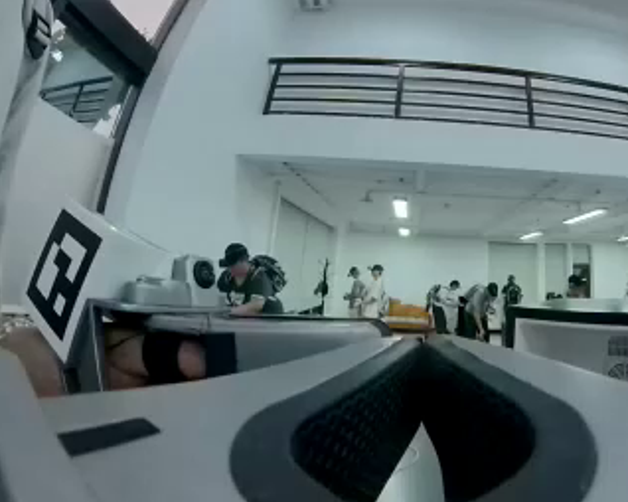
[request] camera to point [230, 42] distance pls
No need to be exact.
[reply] The camera is 9ft from point [230, 42].
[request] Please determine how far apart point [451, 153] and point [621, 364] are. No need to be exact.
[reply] I'd say 8ft.
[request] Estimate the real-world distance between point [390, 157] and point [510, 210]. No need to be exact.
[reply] Roughly 9ft.
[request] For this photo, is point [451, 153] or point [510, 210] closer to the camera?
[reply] Point [451, 153] is closest.
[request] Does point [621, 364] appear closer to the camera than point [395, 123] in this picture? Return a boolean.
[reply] true
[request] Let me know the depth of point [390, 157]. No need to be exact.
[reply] 9ft from the camera.
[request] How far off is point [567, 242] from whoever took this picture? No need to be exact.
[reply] I'd estimate 13ft.
